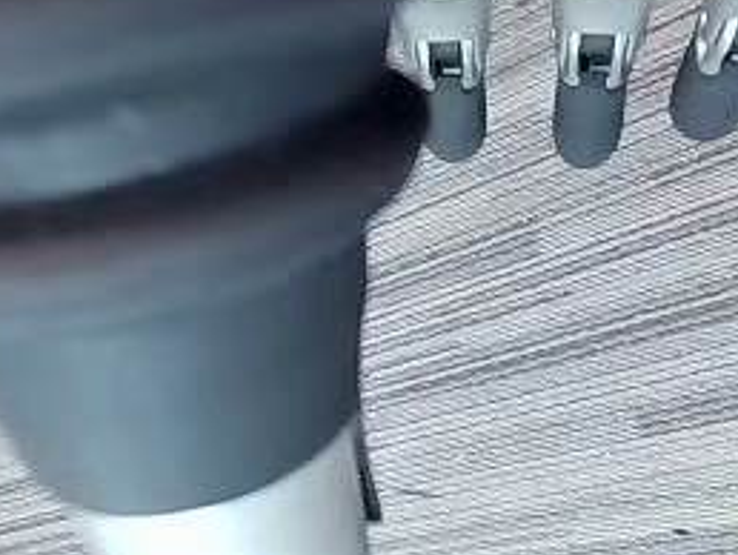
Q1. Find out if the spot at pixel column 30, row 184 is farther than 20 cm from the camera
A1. No

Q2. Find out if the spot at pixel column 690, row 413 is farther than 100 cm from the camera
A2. No

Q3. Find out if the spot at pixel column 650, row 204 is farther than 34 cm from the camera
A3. Yes

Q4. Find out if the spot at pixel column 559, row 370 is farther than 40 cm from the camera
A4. Yes

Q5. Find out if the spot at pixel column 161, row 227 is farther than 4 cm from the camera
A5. Yes

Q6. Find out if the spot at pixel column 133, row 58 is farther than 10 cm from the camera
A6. No

